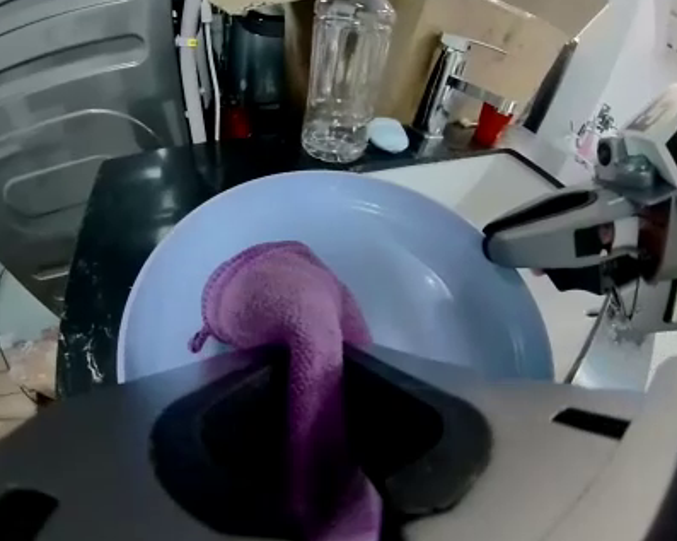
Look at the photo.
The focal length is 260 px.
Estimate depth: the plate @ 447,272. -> 8.4 inches
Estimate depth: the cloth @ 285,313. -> 3.8 inches
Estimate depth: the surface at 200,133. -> 14.5 inches
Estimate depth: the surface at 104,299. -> 5.5 inches
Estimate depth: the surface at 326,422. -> 3.4 inches
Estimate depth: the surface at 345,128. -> 10.3 inches
